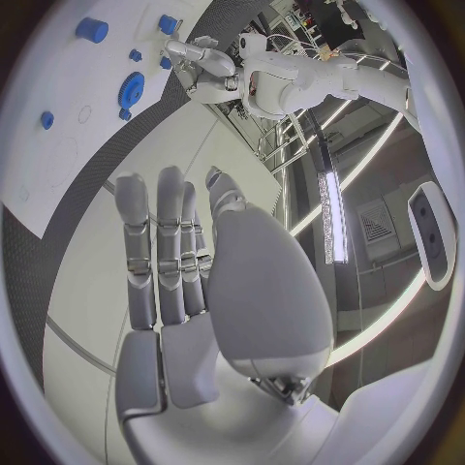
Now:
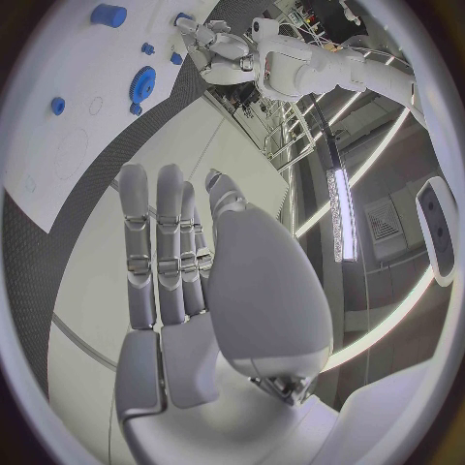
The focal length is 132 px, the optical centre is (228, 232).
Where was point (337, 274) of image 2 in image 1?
[329, 275]
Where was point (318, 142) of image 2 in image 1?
[311, 145]
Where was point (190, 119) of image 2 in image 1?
[183, 120]
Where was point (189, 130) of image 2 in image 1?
[182, 131]
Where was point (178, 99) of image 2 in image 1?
[170, 101]
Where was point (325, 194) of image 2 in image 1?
[317, 196]
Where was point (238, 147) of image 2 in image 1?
[231, 149]
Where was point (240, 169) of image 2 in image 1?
[233, 170]
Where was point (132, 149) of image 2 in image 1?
[122, 153]
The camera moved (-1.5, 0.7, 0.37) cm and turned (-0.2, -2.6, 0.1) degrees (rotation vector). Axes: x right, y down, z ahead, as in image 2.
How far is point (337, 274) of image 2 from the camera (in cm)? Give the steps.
In image 1: (329, 275)
Lens distortion: too large to triangulate
Depth by eye ≈ 161.1 cm
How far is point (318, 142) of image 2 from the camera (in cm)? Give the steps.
In image 1: (311, 145)
Lens distortion: too large to triangulate
Depth by eye ≈ 271.9 cm
